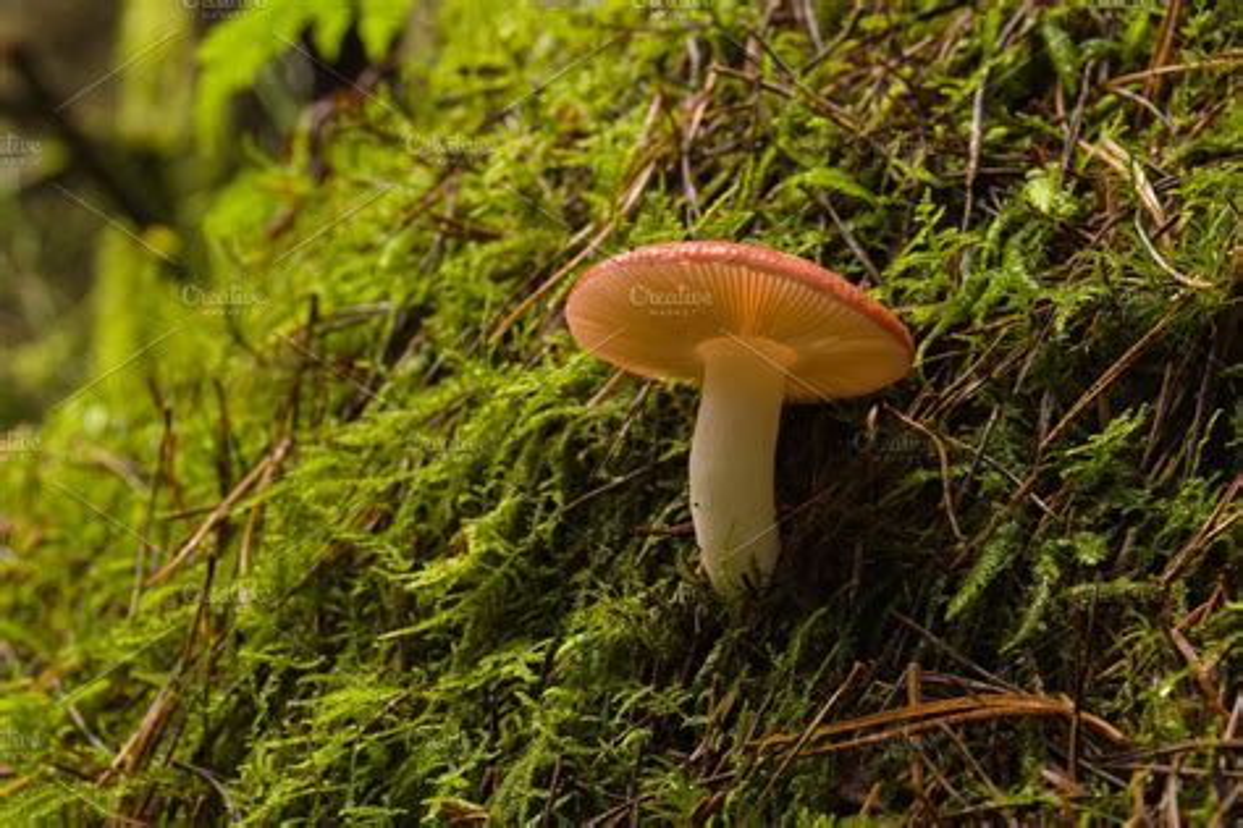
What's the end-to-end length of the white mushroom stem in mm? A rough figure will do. approximately 45 mm
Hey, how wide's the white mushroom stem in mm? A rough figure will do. approximately 15 mm
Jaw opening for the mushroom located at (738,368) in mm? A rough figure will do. approximately 61 mm
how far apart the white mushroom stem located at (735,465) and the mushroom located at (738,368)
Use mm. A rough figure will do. approximately 18 mm
